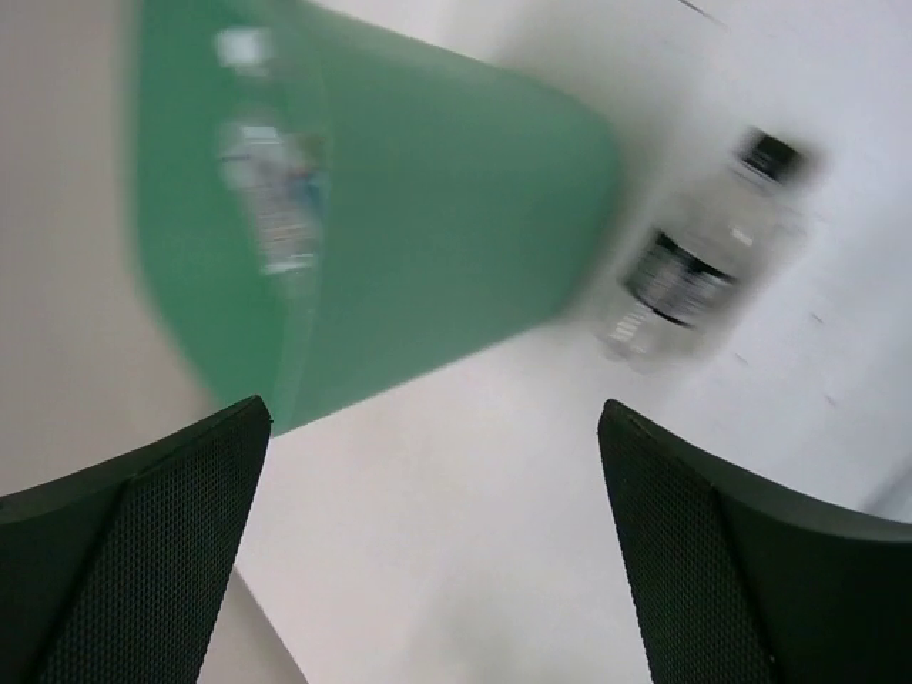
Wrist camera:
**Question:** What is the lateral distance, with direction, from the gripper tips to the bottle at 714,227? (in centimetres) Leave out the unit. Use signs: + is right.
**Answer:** 14.9

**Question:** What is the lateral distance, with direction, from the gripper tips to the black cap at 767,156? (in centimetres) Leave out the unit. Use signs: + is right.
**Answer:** 17.3

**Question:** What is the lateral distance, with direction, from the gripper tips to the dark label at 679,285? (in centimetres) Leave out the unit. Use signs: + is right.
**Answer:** 13.5

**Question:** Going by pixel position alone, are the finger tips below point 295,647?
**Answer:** no

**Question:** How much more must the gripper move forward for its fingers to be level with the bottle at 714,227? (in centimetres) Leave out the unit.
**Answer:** 16.8

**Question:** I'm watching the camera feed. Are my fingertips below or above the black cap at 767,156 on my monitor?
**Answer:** below

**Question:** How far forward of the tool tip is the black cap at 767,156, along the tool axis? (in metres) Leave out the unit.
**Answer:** 0.189

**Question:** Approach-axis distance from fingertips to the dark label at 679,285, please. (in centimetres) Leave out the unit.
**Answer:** 15.4

